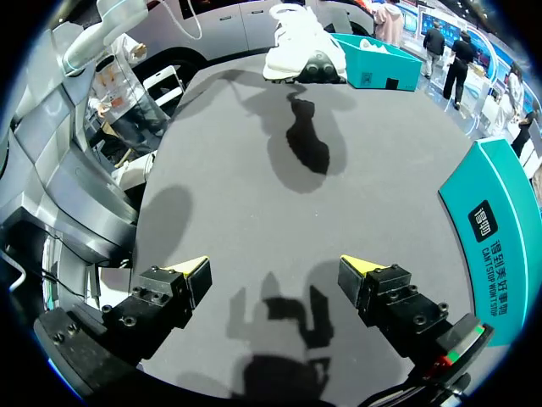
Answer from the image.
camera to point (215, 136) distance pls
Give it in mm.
400 millimetres
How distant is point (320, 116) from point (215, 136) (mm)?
256 millimetres
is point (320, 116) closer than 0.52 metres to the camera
Yes
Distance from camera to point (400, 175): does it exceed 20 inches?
No
